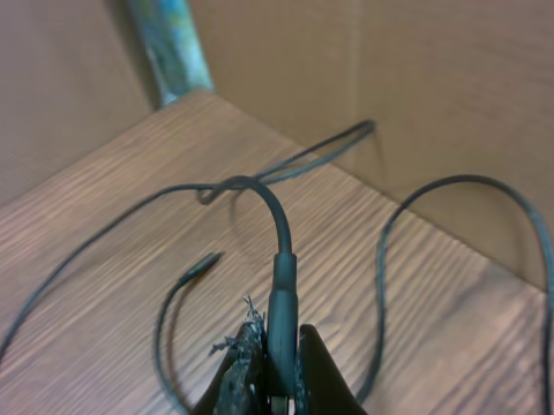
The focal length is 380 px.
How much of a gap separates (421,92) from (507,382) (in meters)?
0.19

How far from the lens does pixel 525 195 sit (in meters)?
0.23

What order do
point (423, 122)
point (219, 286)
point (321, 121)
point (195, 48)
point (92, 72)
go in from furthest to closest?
point (195, 48) > point (92, 72) > point (321, 121) > point (219, 286) > point (423, 122)

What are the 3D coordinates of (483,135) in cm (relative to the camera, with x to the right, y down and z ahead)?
(12.6, -4.4, 22.3)

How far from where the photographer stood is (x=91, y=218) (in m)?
0.36

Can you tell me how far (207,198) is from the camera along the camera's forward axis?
1.157ft

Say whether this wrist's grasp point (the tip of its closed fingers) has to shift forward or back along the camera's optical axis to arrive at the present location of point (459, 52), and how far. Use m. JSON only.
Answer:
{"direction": "forward", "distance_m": 0.107}

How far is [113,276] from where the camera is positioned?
317 millimetres

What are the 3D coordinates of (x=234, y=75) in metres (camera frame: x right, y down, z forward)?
(-0.044, -0.140, 0.396)

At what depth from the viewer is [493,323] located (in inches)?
10.02

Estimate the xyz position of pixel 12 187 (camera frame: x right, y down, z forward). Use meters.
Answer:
(-0.263, -0.020, 0.378)

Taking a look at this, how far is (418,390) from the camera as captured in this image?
0.24 m

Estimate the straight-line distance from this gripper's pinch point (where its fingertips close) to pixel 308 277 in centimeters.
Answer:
20.1

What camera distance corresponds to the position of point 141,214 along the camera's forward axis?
0.35 metres

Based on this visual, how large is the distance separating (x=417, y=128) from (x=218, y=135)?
0.22 metres

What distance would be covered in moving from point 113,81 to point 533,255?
0.41m

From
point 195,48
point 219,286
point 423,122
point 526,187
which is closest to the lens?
point 526,187

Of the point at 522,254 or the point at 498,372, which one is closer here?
the point at 498,372

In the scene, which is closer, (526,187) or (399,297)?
(526,187)

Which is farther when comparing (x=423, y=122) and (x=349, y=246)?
(x=349, y=246)

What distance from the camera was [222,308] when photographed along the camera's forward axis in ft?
0.94

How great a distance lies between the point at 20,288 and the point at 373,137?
32.1 centimetres

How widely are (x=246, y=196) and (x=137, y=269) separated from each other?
113 mm

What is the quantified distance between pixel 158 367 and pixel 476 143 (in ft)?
0.86

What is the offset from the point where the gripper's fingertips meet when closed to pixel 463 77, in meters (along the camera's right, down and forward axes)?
(0.104, -0.109, 0.115)

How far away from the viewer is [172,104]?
45.2cm

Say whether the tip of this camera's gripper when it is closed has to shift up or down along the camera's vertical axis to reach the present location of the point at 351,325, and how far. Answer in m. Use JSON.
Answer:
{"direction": "down", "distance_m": 0.050}
